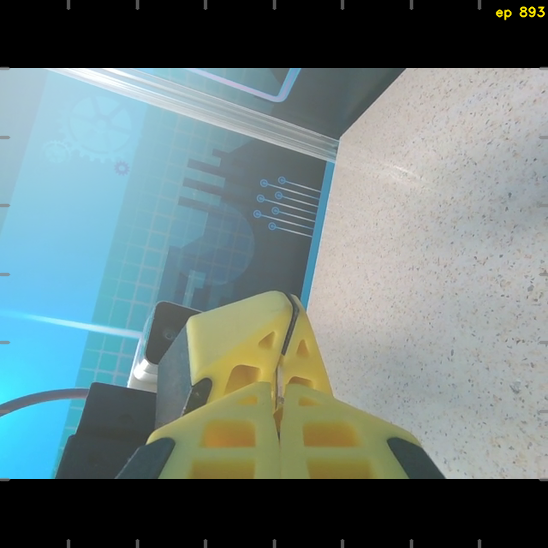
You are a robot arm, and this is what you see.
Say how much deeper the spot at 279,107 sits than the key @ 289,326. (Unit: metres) 0.589 meters
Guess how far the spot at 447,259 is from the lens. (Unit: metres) 0.329 meters
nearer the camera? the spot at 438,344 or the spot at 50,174 the spot at 438,344
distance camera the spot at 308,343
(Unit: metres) 0.112 meters
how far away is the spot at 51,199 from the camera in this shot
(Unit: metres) 0.643 meters
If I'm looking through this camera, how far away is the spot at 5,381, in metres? 0.607 meters
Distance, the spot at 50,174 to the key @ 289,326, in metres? 0.729 meters
